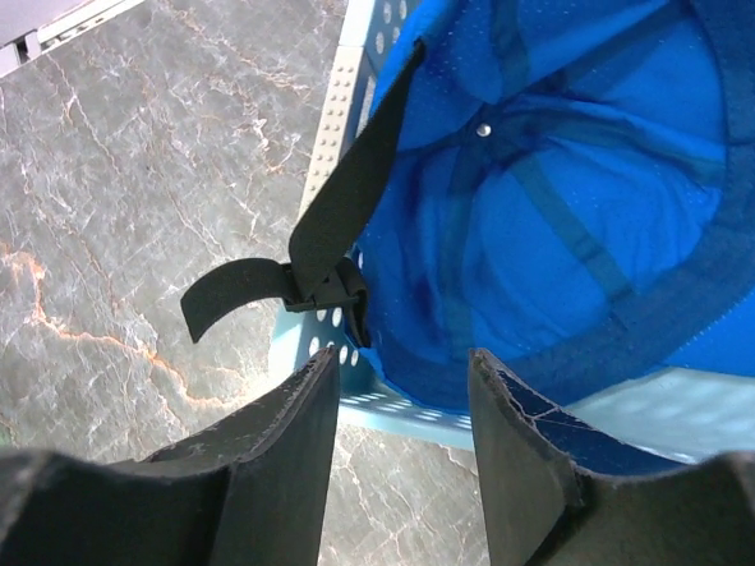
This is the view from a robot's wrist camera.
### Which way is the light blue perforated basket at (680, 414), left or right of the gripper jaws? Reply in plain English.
Horizontally, the light blue perforated basket is offset from the gripper to the right.

